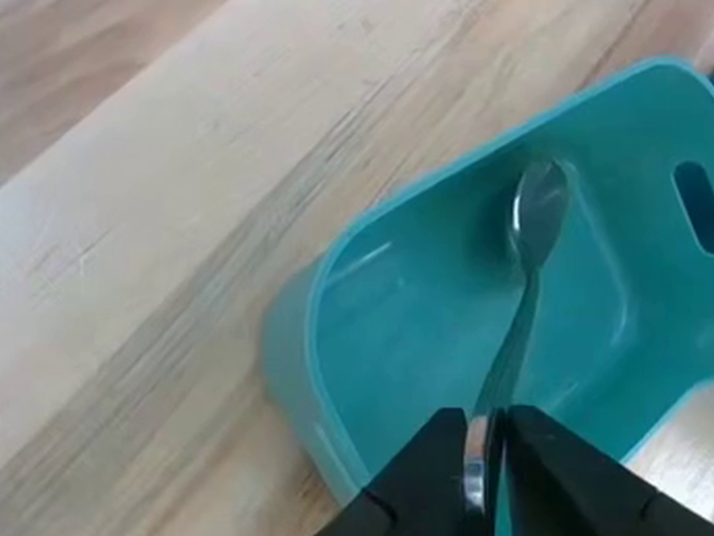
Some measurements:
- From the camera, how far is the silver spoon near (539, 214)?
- 0.220 meters
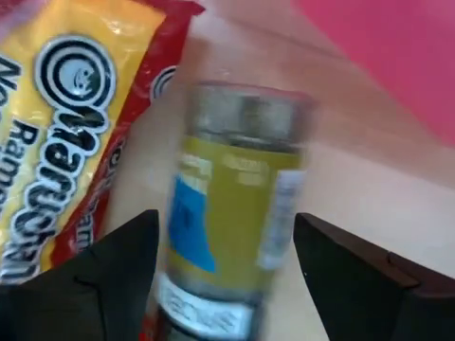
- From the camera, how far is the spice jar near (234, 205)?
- 0.097 meters
